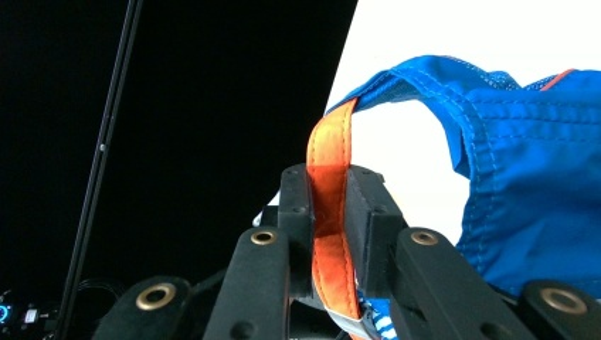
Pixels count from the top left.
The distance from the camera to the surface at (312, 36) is 1.231 metres.
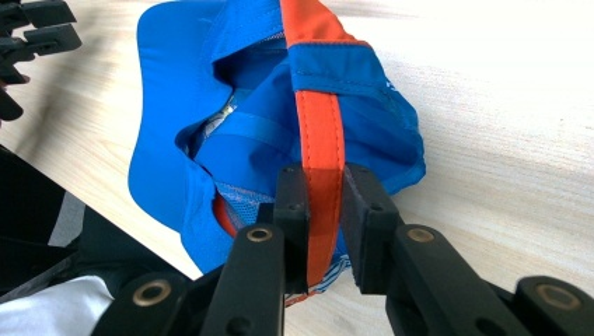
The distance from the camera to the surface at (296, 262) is 0.079 metres.
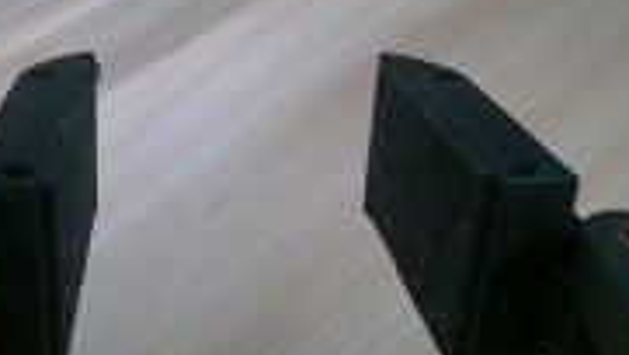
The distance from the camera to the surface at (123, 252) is 0.160 metres.
